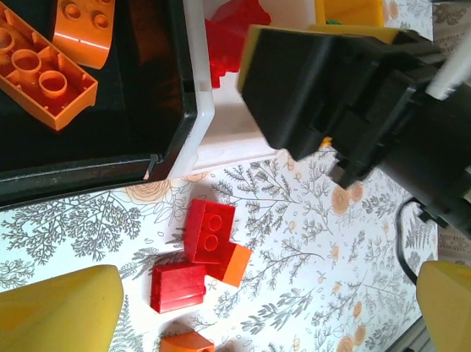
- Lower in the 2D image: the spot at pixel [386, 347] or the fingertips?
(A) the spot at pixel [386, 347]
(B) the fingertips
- A
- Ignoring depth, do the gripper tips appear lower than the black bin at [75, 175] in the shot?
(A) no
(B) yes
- B
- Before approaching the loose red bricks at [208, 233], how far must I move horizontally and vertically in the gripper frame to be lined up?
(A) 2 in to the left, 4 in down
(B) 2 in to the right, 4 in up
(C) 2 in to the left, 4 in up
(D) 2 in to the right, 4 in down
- A
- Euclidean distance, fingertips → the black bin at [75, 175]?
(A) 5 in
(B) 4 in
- A
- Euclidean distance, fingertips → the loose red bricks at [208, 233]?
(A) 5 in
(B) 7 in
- B
